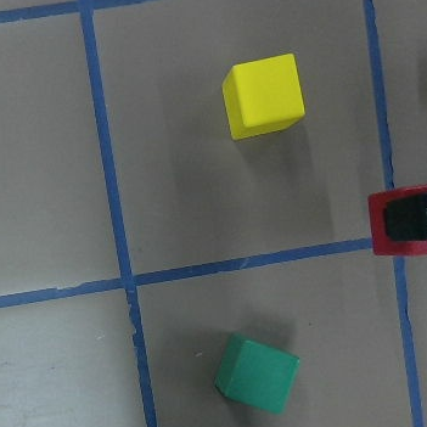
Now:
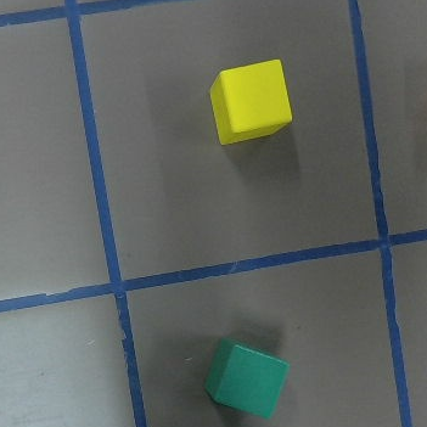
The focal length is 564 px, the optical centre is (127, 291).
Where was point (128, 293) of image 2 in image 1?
[138, 288]
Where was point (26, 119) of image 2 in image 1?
[38, 114]
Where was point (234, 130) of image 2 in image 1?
[246, 125]
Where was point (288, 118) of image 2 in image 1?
[301, 113]
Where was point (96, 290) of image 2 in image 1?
[107, 284]
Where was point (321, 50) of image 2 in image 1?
[335, 45]
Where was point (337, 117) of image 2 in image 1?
[350, 112]
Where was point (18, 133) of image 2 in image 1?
[30, 127]
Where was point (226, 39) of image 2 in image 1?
[239, 34]
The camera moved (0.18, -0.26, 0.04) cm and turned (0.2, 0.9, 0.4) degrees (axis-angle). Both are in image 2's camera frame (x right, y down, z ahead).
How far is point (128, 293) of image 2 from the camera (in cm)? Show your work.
In image 1: (138, 288)
Lens distortion: small
With the camera's turn undone = (138, 288) rotated by (-0.2, -0.9, -0.4) degrees = (129, 290)
Disparity in y = 290 - 293 = -3 px, too small to triangulate
Depth by eye: about 49.2 cm
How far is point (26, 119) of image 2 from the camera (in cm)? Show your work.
In image 1: (38, 114)
Lens distortion: small
With the camera's turn undone = (38, 114) rotated by (-0.2, -0.9, -0.4) degrees = (28, 116)
Disparity in y = 116 - 119 = -3 px, too small to triangulate
Depth by eye: about 48.0 cm
